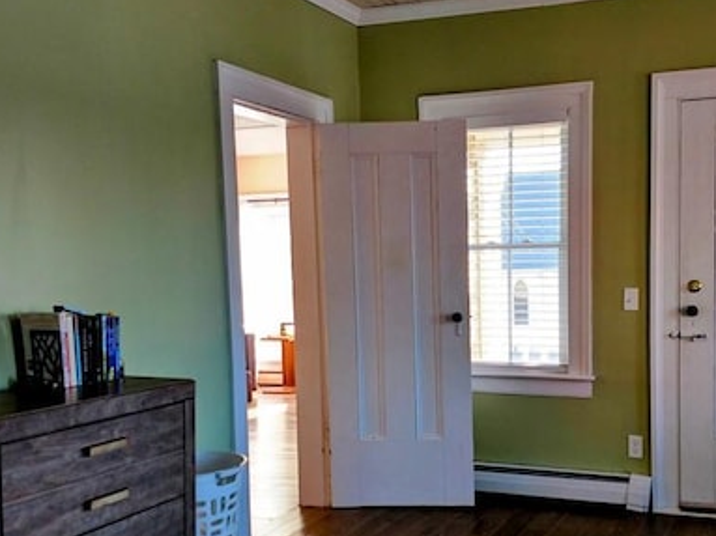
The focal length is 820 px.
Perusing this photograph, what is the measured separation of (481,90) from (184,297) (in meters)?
1.97

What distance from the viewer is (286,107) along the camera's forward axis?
152 inches

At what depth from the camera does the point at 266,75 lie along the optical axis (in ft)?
12.3

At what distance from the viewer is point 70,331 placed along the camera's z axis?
8.14 ft

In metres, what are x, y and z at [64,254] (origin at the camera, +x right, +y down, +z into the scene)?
(-0.94, -0.04, 2.73)

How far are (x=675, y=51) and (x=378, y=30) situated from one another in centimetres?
157

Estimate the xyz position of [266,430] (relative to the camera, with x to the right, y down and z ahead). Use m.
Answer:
(-0.67, 1.21, 6.12)

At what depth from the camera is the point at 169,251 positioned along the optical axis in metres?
3.17

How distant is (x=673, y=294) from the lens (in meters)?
3.83

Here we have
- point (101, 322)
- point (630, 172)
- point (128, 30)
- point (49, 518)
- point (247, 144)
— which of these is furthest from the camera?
point (247, 144)

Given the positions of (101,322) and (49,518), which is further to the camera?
(101,322)

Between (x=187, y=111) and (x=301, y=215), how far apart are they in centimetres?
100

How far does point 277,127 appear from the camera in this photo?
7522mm

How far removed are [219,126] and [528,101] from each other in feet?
5.30

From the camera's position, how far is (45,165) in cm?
268

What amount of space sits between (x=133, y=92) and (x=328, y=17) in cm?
154

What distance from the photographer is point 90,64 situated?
286 centimetres

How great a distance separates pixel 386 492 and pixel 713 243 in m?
1.98

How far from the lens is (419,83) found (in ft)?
14.6

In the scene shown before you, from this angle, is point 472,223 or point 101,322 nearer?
point 101,322

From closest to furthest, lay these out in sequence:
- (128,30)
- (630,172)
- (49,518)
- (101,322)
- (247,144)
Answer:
(49,518) < (101,322) < (128,30) < (630,172) < (247,144)

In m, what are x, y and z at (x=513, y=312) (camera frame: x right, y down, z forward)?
(0.81, 0.23, 4.21)

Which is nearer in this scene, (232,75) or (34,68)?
(34,68)
